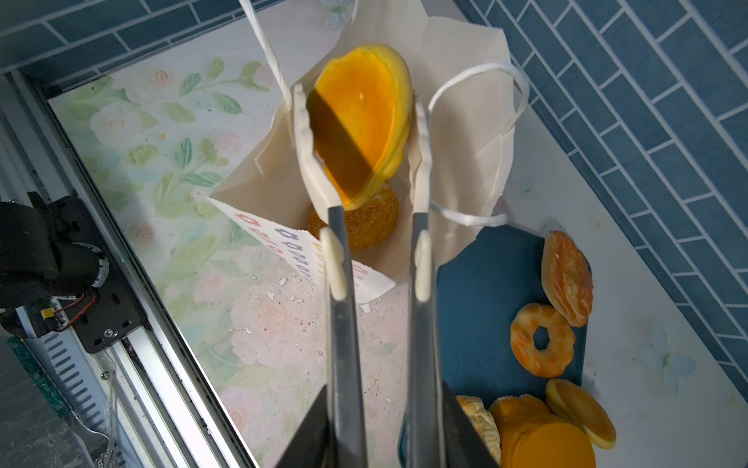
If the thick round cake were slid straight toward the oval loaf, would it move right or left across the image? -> Right.
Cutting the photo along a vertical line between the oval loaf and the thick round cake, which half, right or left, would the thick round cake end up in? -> Left.
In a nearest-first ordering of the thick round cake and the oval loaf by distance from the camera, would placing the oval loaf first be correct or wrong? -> Wrong.
